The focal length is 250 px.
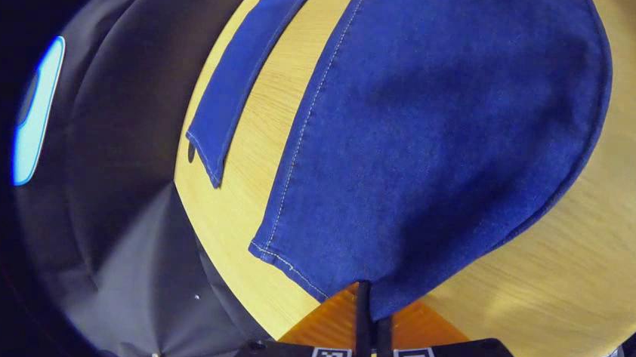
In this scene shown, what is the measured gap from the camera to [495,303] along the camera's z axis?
76mm

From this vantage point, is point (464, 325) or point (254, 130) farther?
point (254, 130)

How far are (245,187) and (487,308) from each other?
8.92 inches

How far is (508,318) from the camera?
0.228 ft

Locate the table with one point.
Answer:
[610, 256]

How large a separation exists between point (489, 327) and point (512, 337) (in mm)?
16

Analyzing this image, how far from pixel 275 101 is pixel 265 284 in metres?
0.192

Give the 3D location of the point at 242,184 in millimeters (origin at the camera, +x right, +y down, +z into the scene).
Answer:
(-78, 7, 242)

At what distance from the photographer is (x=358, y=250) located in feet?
0.424

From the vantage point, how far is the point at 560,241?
2.31 inches

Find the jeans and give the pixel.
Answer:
(452, 127)

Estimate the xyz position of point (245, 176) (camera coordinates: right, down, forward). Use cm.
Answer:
(-7.4, -0.2, 23.8)

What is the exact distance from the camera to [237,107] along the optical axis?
0.261m

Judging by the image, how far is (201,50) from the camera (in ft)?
1.393

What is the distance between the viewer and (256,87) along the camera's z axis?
9.53 inches

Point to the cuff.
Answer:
[293,272]

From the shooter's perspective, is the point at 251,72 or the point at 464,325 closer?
the point at 464,325

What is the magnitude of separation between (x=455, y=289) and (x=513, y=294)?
0.098 feet

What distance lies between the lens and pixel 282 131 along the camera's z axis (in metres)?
0.195
